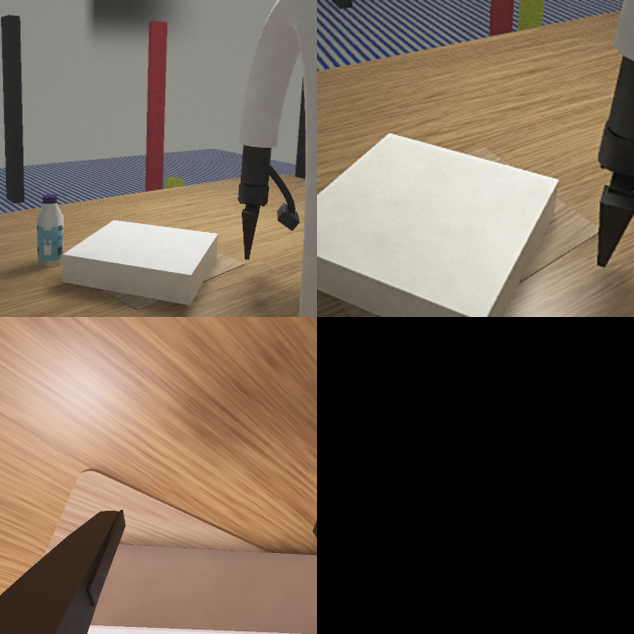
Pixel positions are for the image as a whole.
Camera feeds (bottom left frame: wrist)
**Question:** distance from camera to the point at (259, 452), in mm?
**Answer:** That's 126 mm.

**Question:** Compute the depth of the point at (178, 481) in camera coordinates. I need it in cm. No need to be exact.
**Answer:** About 14 cm.

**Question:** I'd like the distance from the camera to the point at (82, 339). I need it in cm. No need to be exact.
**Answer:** Its depth is about 11 cm.

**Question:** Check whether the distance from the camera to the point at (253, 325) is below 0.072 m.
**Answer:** no

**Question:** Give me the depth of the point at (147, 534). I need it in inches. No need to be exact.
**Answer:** Roughly 7 in from the viewpoint.

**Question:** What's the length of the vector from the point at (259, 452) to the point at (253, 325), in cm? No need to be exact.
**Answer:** Straight line: 6 cm.

